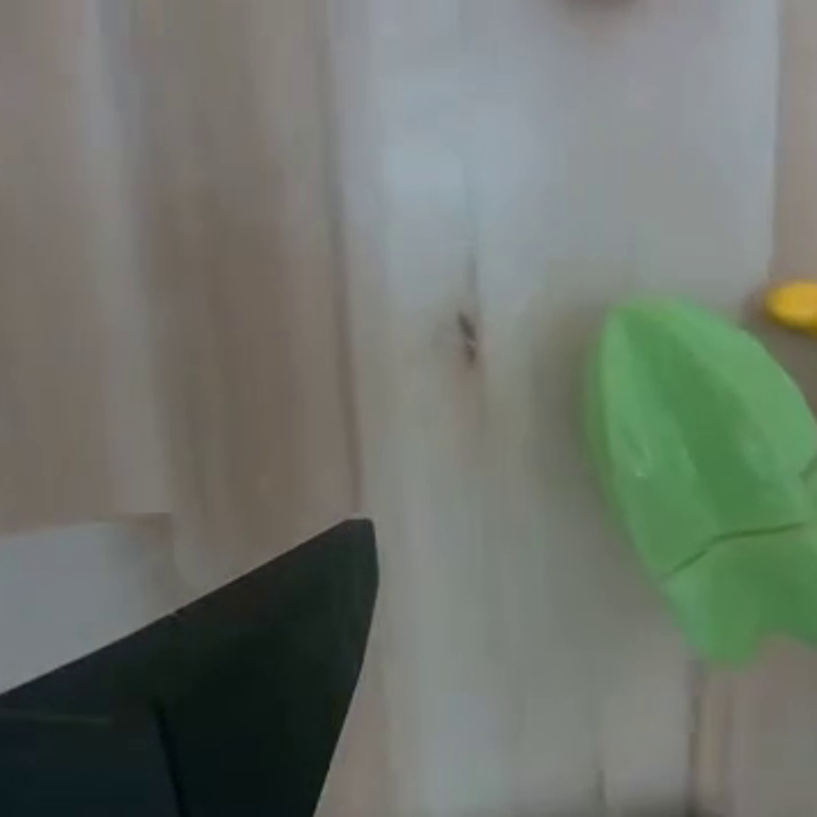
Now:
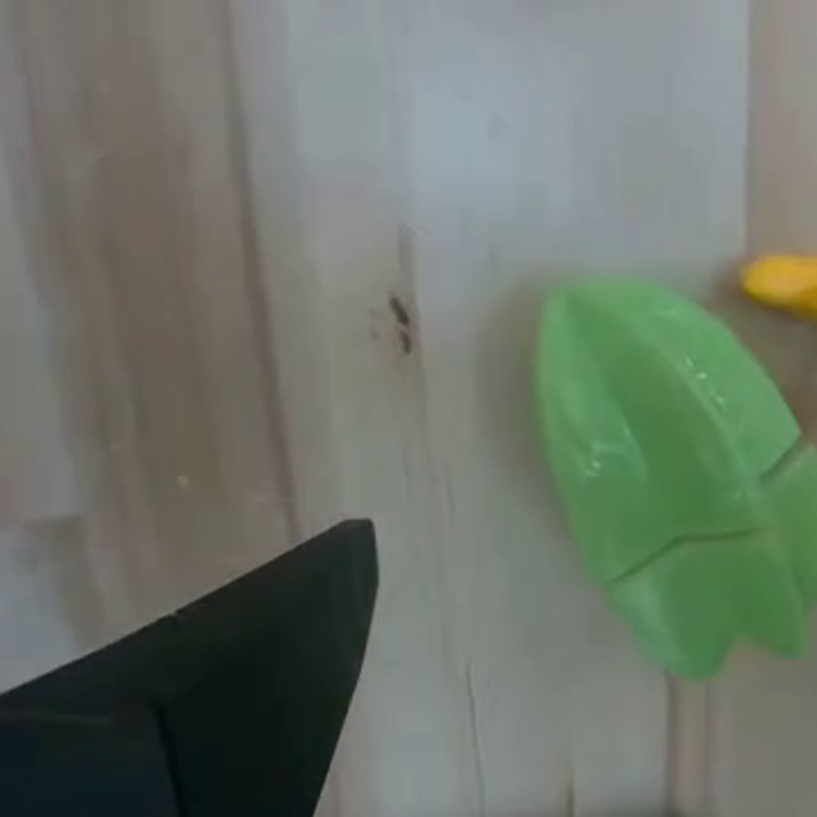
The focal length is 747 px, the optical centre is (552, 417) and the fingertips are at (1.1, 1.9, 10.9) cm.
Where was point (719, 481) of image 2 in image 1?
[763, 482]
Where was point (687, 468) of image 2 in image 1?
[732, 470]
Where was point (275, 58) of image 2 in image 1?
[364, 88]
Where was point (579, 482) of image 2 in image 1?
[631, 482]
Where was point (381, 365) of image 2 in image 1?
[446, 374]
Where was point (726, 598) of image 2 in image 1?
[766, 589]
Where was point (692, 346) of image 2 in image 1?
[736, 361]
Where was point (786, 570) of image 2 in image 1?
out of view
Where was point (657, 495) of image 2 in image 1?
[704, 494]
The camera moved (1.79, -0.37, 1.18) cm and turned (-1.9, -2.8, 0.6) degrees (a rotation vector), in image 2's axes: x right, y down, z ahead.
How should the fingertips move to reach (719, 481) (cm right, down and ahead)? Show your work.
In image 1: (763, 482)
Lens distortion: small
With the camera's turn undone = (763, 482) rotated by (1.9, 2.8, -0.6) degrees = (803, 455)
Shift in x = 803 - 719 = 84 px
Pixels from centre = 803 - 552 = 251 px
Depth = (focal length × move right - pixels from centre × move ahead) / shift = (747 × 1.79 - 251 × 1.18) / 84 = (1337.13 - 296.18) / 84 = 1040.95 / 84 = 12.4 cm
Right of the camera = (x - centre x) × depth / focal length = (719 - 552) × 12.4 / 747 = 2.8 cm
Down from the camera = (y - centre y) × depth / focal length = (481 - 417) × 12.4 / 747 = 1.1 cm
Offset = (right, down, depth) - fingertips = (2.8, 1.1, 12.4) - (1.1, 1.9, 10.9) = (1.7, -0.8, 1.5) cm
Between the fingers? no
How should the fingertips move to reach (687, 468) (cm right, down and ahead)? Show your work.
In image 1: (732, 470)
Lens distortion: small
With the camera's turn undone = (732, 470) rotated by (1.9, 2.8, -0.6) degrees = (771, 444)
Shift in x = 771 - 687 = 84 px
Pixels from centre = 771 - 552 = 219 px
Depth = (focal length × move right - pixels from centre × move ahead) / shift = (747 × 1.79 - 219 × 1.18) / 84 = (1337.13 - 258.42) / 84 = 1078.71 / 84 = 12.8 cm
Right of the camera = (x - centre x) × depth / focal length = (687 - 552) × 12.8 / 747 = 2.3 cm
Down from the camera = (y - centre y) × depth / focal length = (468 - 417) × 12.8 / 747 = 0.9 cm
Offset = (right, down, depth) - fingertips = (2.3, 0.9, 12.8) - (1.1, 1.9, 10.9) = (1.2, -1.0, 1.9) cm
Between the fingers? no
